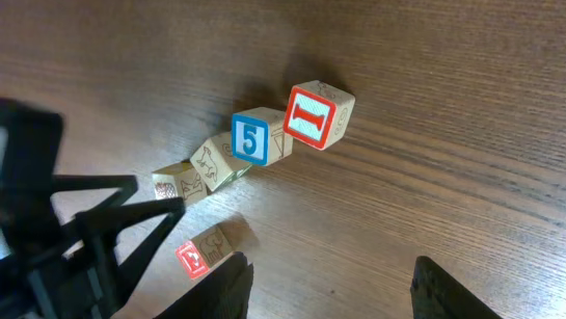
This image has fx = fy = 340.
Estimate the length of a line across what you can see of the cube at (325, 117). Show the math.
Physical size ≈ 3.8 cm
Opposite edges: (289, 105), (347, 124)
Size in pixels = √((347 − 289)² + (124 − 105)²) = 61 px
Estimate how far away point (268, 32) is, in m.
0.227
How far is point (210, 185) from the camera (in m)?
0.248
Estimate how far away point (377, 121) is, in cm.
20.9
